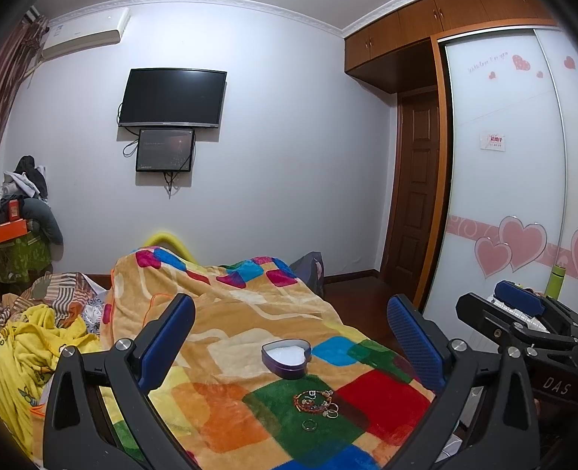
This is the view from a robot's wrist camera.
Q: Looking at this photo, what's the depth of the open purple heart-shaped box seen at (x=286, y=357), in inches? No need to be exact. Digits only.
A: 16
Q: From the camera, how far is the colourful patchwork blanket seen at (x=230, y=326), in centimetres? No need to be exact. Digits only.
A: 50
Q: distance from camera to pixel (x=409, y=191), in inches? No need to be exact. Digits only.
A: 76
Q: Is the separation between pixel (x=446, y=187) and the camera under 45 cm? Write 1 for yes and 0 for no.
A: 0
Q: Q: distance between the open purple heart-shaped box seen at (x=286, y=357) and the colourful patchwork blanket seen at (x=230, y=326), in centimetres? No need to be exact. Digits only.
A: 17
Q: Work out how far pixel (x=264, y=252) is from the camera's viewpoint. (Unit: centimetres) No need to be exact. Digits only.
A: 180
